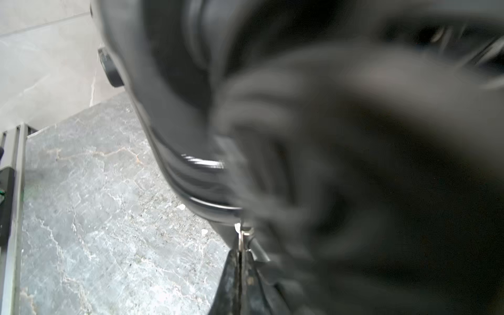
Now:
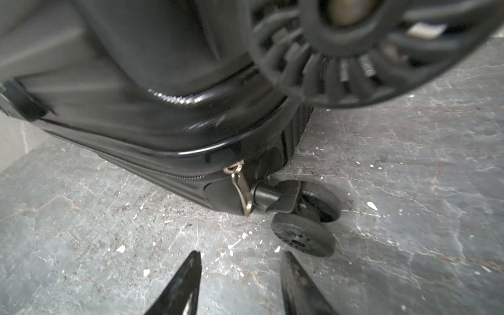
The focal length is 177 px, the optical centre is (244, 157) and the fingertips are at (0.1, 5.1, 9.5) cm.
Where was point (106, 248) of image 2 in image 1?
[168, 202]
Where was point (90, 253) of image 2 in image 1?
[154, 203]
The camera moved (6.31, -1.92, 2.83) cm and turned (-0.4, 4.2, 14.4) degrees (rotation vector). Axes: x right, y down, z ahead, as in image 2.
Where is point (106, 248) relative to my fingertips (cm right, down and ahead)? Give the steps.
Match in image 1: (168, 202)
Lens distortion: small
Without the rotation = (168, 202) rotated by (0.4, -4.2, -14.4) degrees = (167, 222)
Shift in x = 167 − 106 = 61 px
Pixels from centre = 167 − 244 = -77 px
Depth = (focal length × move right − pixels from centre × move ahead) ÷ shift = (177 × 6.31 − (-77) × 2.83) ÷ 61 = (1116.87 − (-217.91)) ÷ 61 = 1334.78 ÷ 61 = 21.9 cm
Right of the camera ≈ -17.0 cm
Down from the camera ≈ 10.6 cm
From the fingertips = (right, down, depth) − fingertips = (-17.0, 10.6, 21.9) − (0.1, 5.1, 9.5) = (-17.1, 5.5, 12.4) cm
Between the fingers? no
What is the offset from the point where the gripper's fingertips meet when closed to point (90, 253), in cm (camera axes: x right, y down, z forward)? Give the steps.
Match in image 1: (154, 203)
Lens distortion: small
Without the rotation = (154, 203) rotated by (0.4, -4.2, -14.4) degrees = (152, 227)
Shift in x = 152 − 90 = 62 px
Pixels from centre = 152 − 244 = -92 px
Depth = (focal length × move right − pixels from centre × move ahead) ÷ shift = (177 × 6.31 − (-92) × 2.83) ÷ 62 = (1116.87 − (-260.36)) ÷ 62 = 1377.23 ÷ 62 = 22.2 cm
Right of the camera ≈ -19.3 cm
Down from the camera ≈ 11.3 cm
From the fingertips = (right, down, depth) − fingertips = (-19.3, 11.3, 22.2) − (0.1, 5.1, 9.5) = (-19.4, 6.2, 12.7) cm
Between the fingers? no
